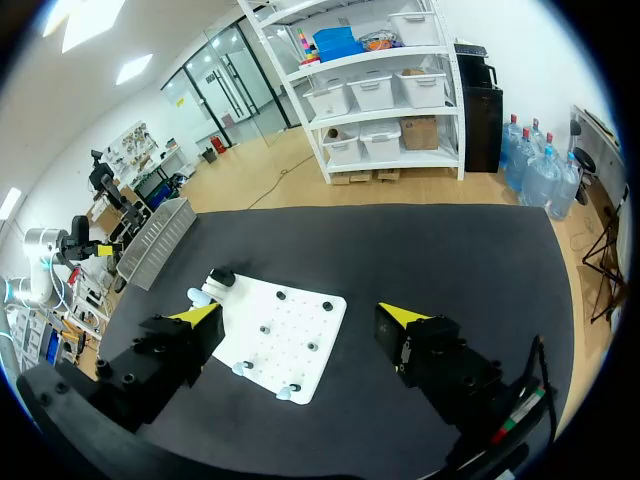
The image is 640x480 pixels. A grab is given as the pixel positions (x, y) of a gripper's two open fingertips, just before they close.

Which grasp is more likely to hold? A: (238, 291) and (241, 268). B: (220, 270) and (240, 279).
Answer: B

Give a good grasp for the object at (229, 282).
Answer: [[210, 284], [243, 270]]

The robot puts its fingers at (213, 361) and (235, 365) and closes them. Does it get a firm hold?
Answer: No

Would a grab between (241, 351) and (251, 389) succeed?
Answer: Yes

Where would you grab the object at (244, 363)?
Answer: [[246, 381], [247, 356]]

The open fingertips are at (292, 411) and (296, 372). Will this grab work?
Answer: Yes

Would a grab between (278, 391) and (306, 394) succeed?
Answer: Yes

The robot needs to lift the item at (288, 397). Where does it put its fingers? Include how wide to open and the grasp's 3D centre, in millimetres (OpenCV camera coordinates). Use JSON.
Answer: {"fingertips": [[286, 410], [297, 373]], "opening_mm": 54, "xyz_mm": [-19, 196, 208]}

